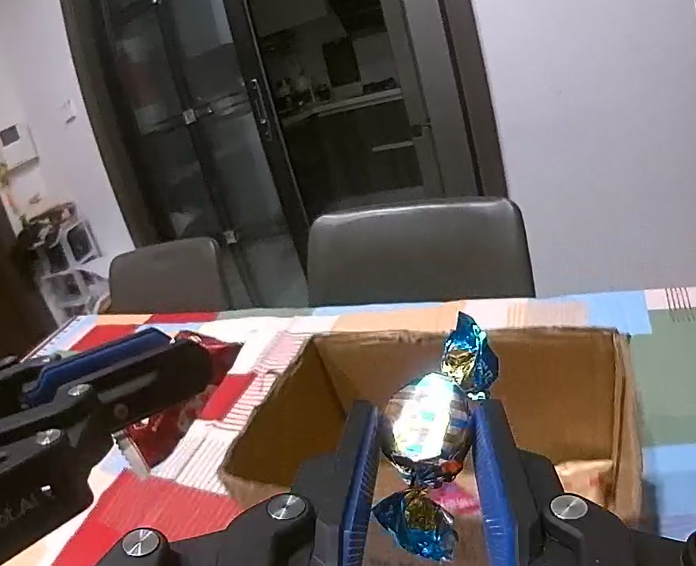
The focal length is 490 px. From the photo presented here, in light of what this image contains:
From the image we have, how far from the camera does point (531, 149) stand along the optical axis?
123.7 cm

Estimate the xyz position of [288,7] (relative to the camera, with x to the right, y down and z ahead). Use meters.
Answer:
(-0.526, -2.105, 3.352)

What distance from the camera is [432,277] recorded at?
729 millimetres

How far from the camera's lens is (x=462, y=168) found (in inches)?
58.49

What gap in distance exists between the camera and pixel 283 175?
168.3 cm

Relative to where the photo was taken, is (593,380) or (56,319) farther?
(56,319)

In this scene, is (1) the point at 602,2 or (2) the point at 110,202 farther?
(2) the point at 110,202

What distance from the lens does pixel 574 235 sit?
4.291 feet

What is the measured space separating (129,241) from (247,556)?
7.256 ft

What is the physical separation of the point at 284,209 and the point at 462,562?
5.269ft

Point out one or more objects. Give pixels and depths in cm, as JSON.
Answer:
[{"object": "blue foil-wrapped candy", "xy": [424, 422], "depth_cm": 11.3}]

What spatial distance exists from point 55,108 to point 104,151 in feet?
1.255

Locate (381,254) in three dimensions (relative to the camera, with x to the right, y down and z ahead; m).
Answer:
(0.053, -0.044, 0.770)

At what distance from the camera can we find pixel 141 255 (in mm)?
1004

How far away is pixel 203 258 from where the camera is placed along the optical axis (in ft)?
3.004

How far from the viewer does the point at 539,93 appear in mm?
1151

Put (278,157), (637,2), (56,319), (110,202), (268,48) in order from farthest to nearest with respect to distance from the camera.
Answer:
(268,48), (56,319), (110,202), (278,157), (637,2)

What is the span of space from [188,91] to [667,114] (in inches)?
63.52
